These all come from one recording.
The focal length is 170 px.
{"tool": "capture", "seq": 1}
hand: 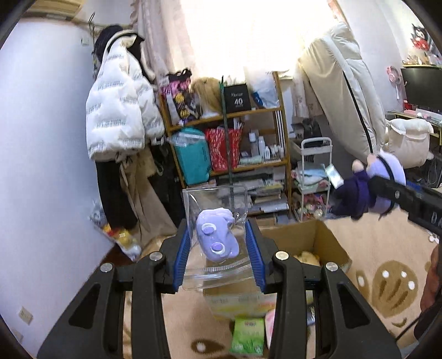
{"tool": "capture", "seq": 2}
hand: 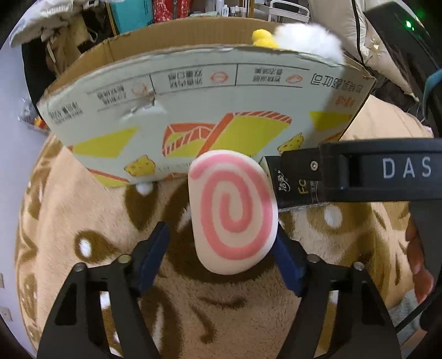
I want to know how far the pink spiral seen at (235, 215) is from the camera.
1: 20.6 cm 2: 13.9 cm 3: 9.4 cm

3

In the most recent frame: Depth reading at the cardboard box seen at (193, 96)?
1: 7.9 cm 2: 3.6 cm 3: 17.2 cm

1

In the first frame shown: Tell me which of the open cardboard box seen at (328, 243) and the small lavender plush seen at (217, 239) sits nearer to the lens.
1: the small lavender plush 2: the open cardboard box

1

